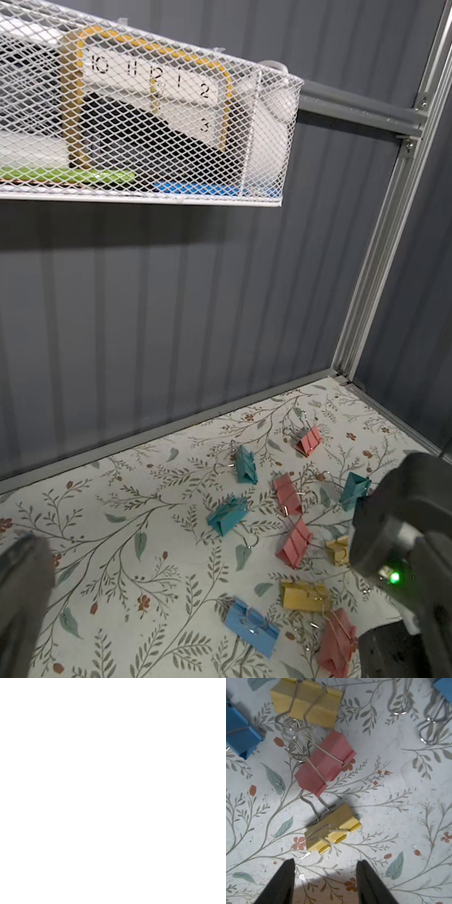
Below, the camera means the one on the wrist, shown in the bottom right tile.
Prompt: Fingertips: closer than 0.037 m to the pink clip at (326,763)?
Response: No.

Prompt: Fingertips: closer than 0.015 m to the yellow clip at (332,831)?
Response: No.

